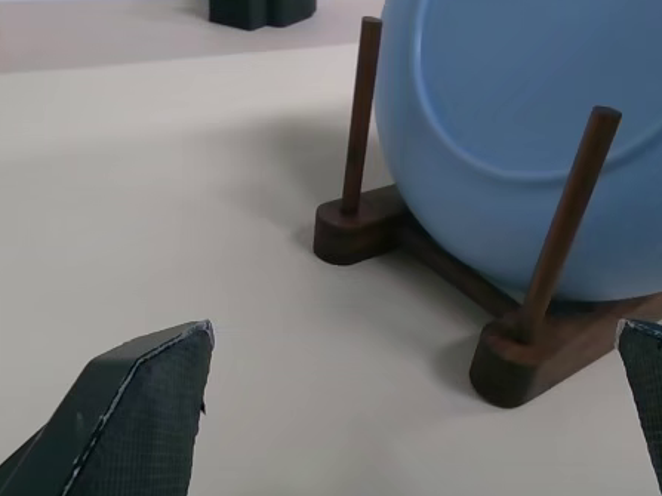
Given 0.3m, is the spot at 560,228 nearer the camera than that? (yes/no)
yes

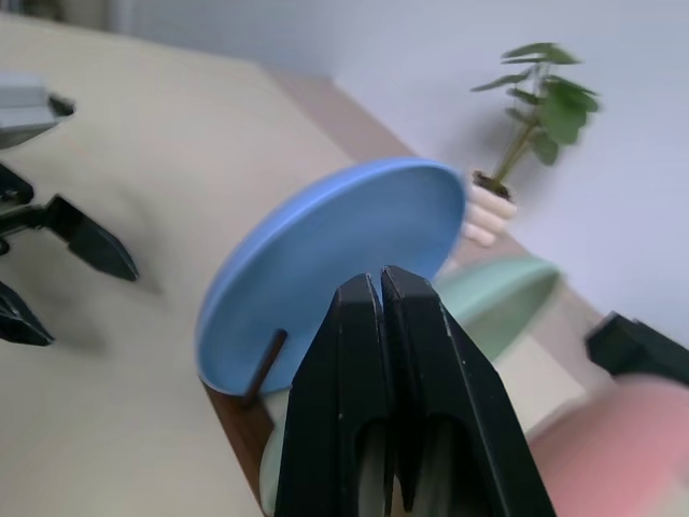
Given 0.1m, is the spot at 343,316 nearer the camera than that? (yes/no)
yes

